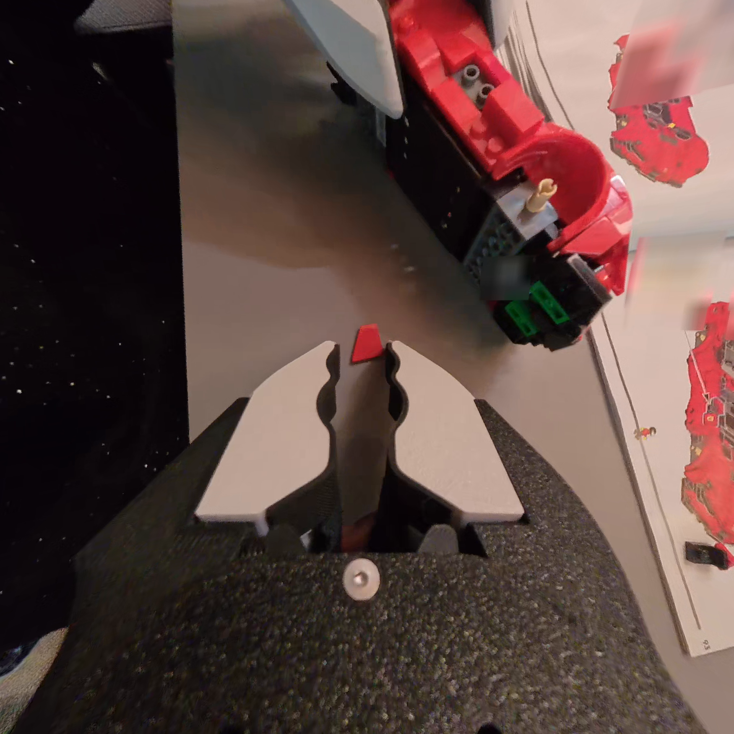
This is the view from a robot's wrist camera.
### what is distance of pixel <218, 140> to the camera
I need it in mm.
162 mm

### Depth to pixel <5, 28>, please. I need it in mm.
148 mm

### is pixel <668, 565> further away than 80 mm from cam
Yes

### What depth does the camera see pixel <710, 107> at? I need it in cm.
16.2 cm

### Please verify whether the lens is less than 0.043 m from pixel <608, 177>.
No

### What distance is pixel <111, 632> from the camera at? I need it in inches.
1.9 in

